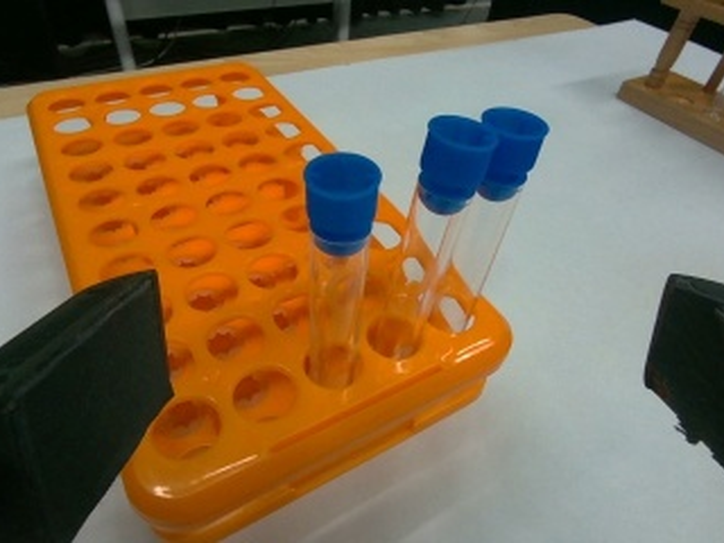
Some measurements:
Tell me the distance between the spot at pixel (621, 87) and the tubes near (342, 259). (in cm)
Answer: 41.5
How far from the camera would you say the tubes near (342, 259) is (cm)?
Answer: 11.1
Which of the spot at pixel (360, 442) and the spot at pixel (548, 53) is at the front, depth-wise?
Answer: spot at pixel (360, 442)
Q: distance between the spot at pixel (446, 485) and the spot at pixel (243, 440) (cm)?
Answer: 8.2
